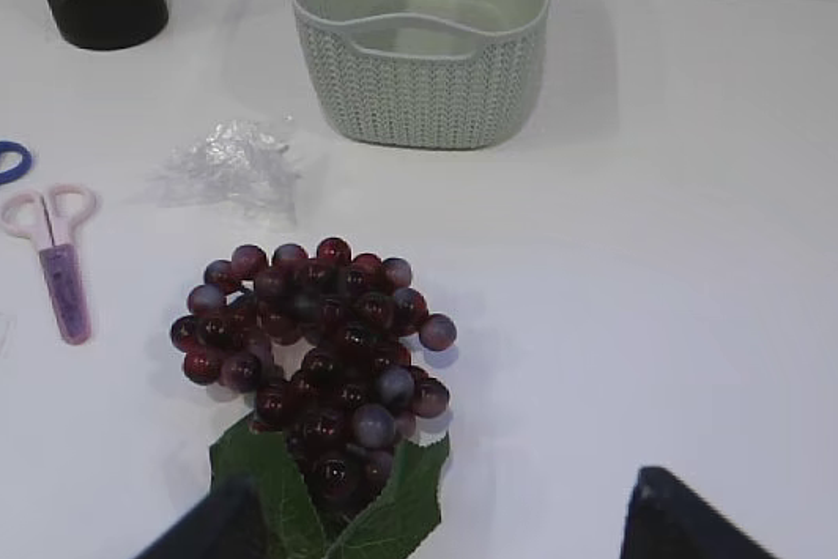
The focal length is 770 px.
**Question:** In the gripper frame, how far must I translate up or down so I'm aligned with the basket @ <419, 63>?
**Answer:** 2.8 centimetres up.

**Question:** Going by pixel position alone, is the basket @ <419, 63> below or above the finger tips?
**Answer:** Above.

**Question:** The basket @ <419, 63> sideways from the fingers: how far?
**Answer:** 0.5 centimetres left.

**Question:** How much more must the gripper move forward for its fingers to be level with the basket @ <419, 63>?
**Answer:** 37.6 centimetres.

